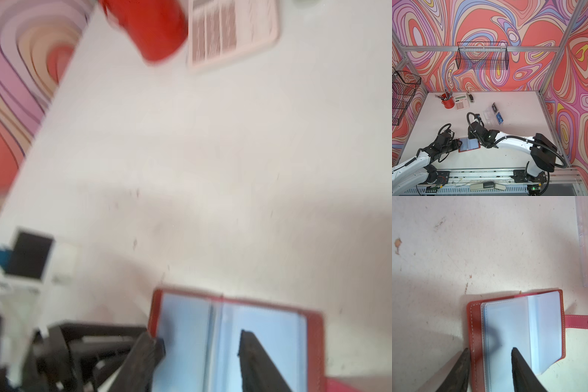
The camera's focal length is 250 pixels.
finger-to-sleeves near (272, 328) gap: 138 mm.
